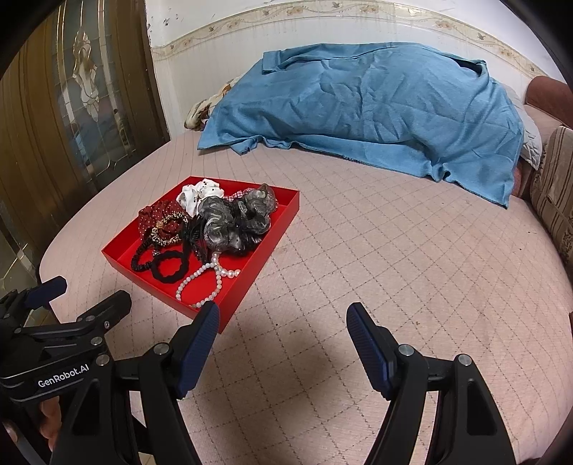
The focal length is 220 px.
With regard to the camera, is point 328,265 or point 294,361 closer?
point 294,361

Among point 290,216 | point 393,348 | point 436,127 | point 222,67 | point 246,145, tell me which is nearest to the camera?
point 393,348

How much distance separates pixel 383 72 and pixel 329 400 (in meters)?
0.674

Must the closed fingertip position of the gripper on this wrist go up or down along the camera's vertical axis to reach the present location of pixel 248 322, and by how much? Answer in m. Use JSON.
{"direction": "down", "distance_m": 0.042}

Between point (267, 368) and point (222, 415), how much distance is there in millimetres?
64

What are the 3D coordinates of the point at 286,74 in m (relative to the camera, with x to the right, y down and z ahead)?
(0.012, -0.594, 0.587)

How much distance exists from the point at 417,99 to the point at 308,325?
55.8 cm

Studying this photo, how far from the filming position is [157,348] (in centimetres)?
6.9

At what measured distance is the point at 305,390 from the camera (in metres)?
0.162

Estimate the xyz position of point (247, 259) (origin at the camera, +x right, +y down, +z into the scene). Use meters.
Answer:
(-0.045, 0.016, 0.277)

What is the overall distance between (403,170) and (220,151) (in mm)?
502

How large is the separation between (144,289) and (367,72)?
68.1cm

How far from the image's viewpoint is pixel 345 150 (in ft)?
1.677

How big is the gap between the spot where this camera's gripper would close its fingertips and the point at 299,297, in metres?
0.112

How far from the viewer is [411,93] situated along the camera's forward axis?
370mm

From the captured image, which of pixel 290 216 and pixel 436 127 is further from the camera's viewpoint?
pixel 436 127

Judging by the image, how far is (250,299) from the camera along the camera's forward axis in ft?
0.784

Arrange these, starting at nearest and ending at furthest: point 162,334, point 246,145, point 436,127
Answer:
point 162,334 < point 436,127 < point 246,145

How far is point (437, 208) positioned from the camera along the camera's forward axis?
1.124 feet

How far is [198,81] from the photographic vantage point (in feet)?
2.786

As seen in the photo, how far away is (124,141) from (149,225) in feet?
3.137

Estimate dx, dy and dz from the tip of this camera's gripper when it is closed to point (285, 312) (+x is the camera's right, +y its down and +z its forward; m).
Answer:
(0.001, 0.032, 0.095)

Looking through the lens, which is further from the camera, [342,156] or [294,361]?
[342,156]

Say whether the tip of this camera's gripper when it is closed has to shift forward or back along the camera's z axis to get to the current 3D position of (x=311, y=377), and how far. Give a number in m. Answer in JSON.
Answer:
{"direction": "forward", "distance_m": 0.041}

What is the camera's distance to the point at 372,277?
25.1 cm

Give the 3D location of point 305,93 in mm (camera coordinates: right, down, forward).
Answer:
(63, -431, 505)

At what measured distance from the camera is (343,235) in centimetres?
30.7
